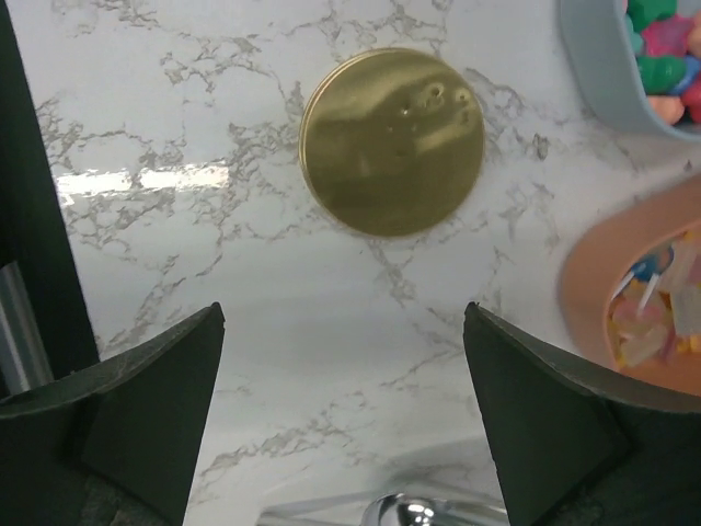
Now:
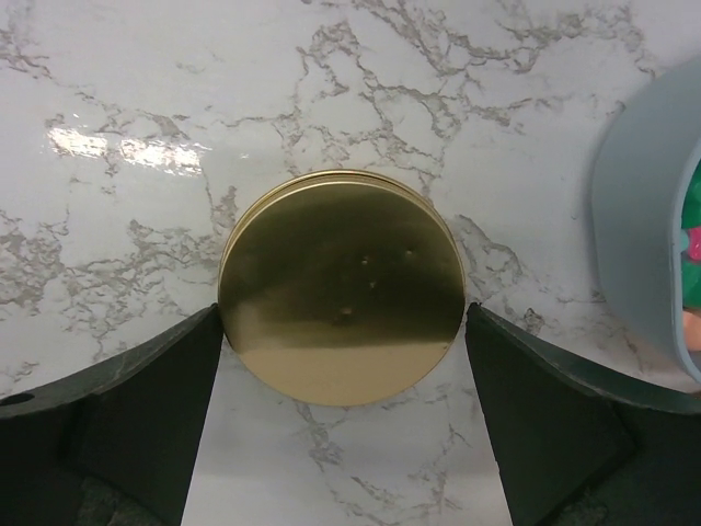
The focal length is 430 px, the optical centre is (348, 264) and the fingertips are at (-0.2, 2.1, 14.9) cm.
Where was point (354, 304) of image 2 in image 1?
[403, 149]
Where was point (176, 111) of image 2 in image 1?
[249, 31]
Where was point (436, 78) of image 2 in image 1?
out of view
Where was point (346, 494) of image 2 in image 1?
[425, 325]
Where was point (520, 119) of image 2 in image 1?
out of view
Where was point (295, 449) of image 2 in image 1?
[378, 292]
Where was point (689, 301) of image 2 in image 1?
[653, 88]
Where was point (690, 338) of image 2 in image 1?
[663, 114]
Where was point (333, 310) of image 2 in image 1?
[389, 154]
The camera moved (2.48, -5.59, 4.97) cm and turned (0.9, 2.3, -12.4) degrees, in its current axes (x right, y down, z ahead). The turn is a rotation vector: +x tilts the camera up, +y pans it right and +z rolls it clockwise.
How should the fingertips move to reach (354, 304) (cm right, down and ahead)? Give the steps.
In image 1: (403, 149)
Lens distortion: small
With the camera's turn undone = (403, 149) rotated by (-0.9, -2.3, 12.4) degrees = (408, 169)
Parallax in y = 169 - 304 = -135 px
Pixels from centre = 169 - 264 = -95 px
Depth = (focal length · move down - pixels from centre · move ahead) / parallax = (430 · (-5.59) - (-95) · 4.97) / (-135) = (-2403.7 - (-472.15)) / (-135) = -1931.55 / (-135) = 14.3 cm
Right of the camera = (x - centre x) · depth / focal length = (354 - 348) · 14.3 / 430 = 0.2 cm
Down from the camera = (y - centre y) · depth / focal length = (304 - 264) · 14.3 / 430 = 1.3 cm
From the fingertips = (right, down, depth) - fingertips = (0.2, 1.3, 14.3) - (-0.2, 2.1, 14.9) = (0.4, -0.8, -0.6) cm
Between the fingers? yes
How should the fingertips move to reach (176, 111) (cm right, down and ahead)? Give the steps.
In image 1: (249, 31)
Lens distortion: small
With the camera's turn undone = (249, 31) rotated by (-0.9, -2.3, 12.4) degrees = (284, 20)
Parallax in x = 284 - 176 = 108 px
Pixels from centre = 284 - 348 = -64 px
Depth = (focal length · move right - pixels from centre · move ahead) / parallax = (430 · 2.48 - (-64) · 4.97) / 108 = (1066.4 - (-318.08)) / 108 = 1384.48 / 108 = 12.8 cm
Right of the camera = (x - centre x) · depth / focal length = (176 - 348) · 12.8 / 430 = -5.1 cm
Down from the camera = (y - centre y) · depth / focal length = (111 - 264) · 12.8 / 430 = -4.6 cm
From the fingertips = (right, down, depth) - fingertips = (-5.1, -4.6, 12.8) - (-0.2, 2.1, 14.9) = (-4.9, -6.7, -2.1) cm
Between the fingers? no
